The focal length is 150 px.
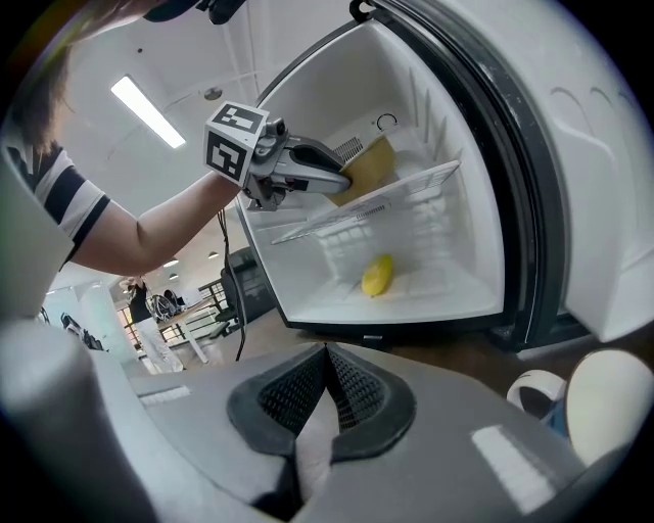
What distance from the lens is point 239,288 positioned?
4.052ft

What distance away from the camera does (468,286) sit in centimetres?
17.8

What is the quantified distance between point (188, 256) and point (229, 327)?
347.6 cm

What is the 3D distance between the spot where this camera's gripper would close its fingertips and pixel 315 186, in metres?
0.174

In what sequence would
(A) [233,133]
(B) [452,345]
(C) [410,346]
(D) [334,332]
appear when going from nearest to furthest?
(A) [233,133] → (B) [452,345] → (C) [410,346] → (D) [334,332]

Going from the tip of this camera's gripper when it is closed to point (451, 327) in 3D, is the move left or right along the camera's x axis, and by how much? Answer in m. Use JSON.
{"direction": "right", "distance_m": 0.166}

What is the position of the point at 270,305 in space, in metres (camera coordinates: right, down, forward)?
(-0.503, 0.389, 1.300)

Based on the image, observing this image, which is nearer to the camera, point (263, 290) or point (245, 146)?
point (245, 146)

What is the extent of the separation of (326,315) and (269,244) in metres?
0.199

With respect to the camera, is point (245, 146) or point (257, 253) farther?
point (257, 253)

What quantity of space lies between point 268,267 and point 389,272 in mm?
262

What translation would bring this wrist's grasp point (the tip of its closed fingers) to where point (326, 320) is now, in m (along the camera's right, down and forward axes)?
(0.006, 0.055, 0.169)

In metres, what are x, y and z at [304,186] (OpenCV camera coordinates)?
(-0.030, -0.100, 0.191)

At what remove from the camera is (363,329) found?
235 mm

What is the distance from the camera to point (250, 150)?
13.0 cm

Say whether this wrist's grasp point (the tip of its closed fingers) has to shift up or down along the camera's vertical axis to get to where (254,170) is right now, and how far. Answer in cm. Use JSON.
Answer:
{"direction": "up", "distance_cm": 16.2}

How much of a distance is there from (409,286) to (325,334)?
0.197 meters

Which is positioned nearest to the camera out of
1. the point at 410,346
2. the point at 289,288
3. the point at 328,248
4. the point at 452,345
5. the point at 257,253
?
the point at 452,345

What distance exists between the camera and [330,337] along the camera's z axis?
29.9cm

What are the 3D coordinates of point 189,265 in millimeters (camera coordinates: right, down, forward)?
(-3511, 73, 3190)

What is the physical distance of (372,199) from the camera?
21.7 cm

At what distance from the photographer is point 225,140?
4.71 inches

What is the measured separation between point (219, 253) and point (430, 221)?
4.301m

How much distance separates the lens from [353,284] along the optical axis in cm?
38.3

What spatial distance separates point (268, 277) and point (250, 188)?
7.82 inches

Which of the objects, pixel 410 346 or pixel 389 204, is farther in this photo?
pixel 389 204

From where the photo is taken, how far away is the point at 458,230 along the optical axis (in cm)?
23.2
